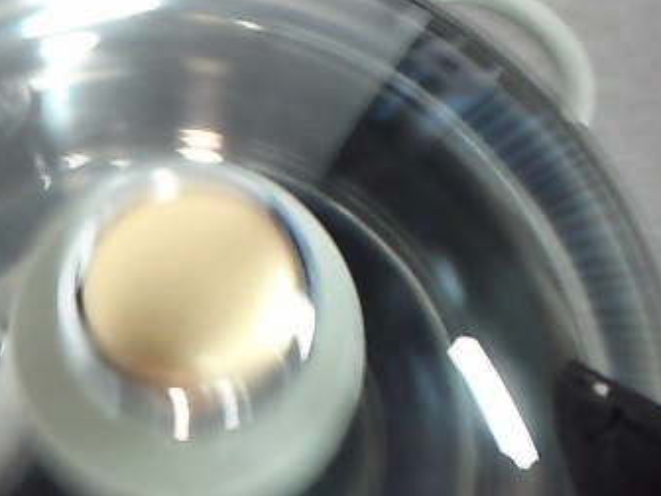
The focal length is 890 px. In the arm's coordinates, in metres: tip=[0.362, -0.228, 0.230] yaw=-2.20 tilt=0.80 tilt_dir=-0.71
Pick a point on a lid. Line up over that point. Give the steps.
Lid: at (146, 313)
Going straight down, the gripper lands at: (240, 451)
Error right in the picture ≈ -0.018 m
Error up in the picture ≈ 0.021 m
Picture right, in the arm's axes = (cos(yaw), sin(yaw)) = (cos(-2.20), sin(-2.20)) = (-0.589, -0.808)
Picture up, in the arm's axes = (-sin(yaw), cos(yaw)) = (0.808, -0.589)
Move = error right * picture right + error up * picture up = -0.018 * (-0.589, -0.808) + 0.021 * (0.808, -0.589) = (0.028, 0.002) m
Target = tip + move = (0.362, -0.228) + (0.028, 0.002) = (0.390, -0.226) m
Distance to move = sqrt(0.028^2 + 0.002^2) = 0.028 m
Lined up to begin with (within 0.02 m)? 0.028 >= 0.02, so no
